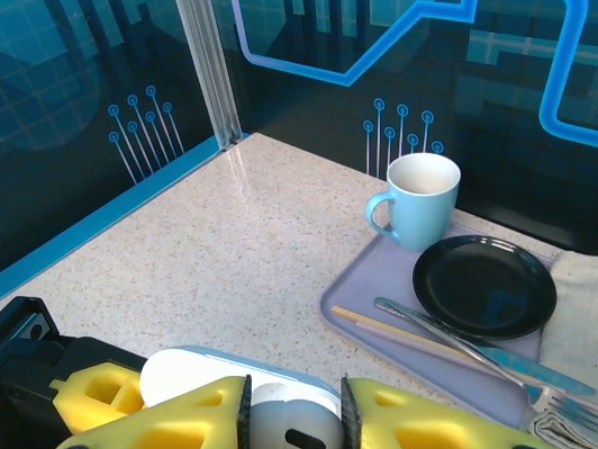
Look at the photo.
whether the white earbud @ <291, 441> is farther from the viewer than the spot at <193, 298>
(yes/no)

No

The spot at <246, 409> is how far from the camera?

7.6 cm

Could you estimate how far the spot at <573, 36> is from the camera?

42.1 cm

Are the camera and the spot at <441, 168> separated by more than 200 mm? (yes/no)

Yes

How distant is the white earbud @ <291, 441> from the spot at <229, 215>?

59.6 cm

